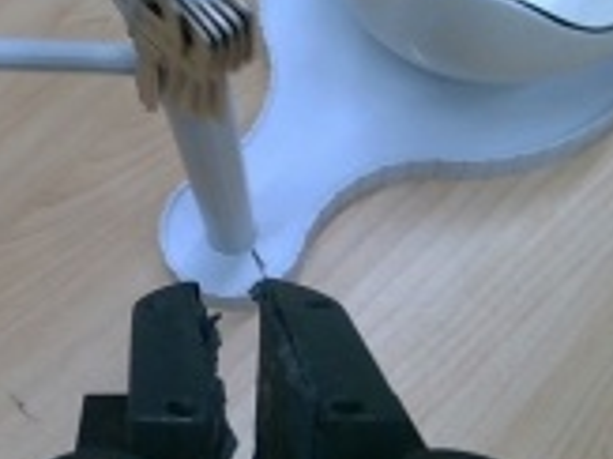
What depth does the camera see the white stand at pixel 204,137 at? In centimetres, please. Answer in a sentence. The white stand at pixel 204,137 has a depth from the camera of 24.1 centimetres.
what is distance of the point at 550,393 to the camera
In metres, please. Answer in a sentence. The camera sees the point at 550,393 at a depth of 0.315 metres.
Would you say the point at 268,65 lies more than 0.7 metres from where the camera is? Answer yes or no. no
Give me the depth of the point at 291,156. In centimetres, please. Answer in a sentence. In this image, the depth of the point at 291,156 is roughly 34.0 centimetres.
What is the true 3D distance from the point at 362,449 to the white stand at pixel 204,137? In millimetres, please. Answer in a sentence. The point at 362,449 and the white stand at pixel 204,137 sit about 174 millimetres from each other.
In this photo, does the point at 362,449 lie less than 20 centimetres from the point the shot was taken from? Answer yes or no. yes
